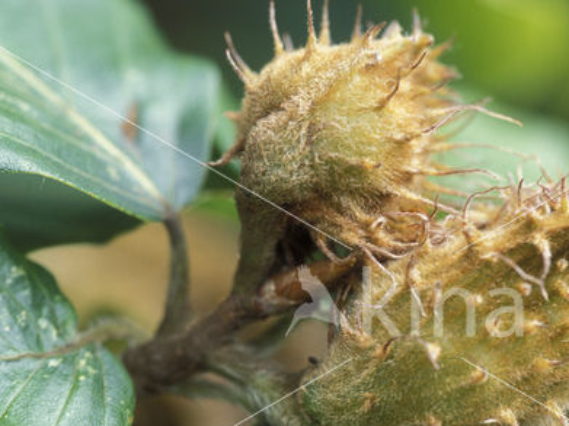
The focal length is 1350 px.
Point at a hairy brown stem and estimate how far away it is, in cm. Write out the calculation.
Location: (220, 327)
Opposite edges: (133, 377), (354, 258)
Span in the image = √((354 − 133)² + (377 − 258)²) = 251 px
Actual span ≈ 1.6 cm
Depth = focal length × actual span ÷ span in the image = 1350 × 1.6 ÷ 251 = 8.6 cm
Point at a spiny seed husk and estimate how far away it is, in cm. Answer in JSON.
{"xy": [544, 354], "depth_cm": 7.5}
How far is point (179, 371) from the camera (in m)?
0.09
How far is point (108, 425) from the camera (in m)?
0.08
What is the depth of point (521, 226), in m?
0.08
